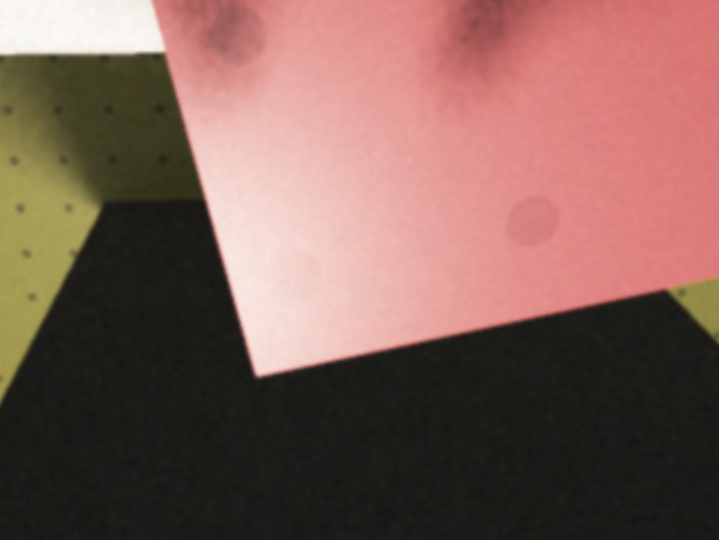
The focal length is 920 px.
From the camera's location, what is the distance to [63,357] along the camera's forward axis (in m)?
0.695

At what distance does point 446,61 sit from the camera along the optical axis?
0.660 ft

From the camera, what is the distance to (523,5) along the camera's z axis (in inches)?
7.82

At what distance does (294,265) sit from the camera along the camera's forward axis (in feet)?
0.705

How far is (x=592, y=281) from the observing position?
0.223 m

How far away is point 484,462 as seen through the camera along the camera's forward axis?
58.5 centimetres

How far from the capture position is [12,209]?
1.058m
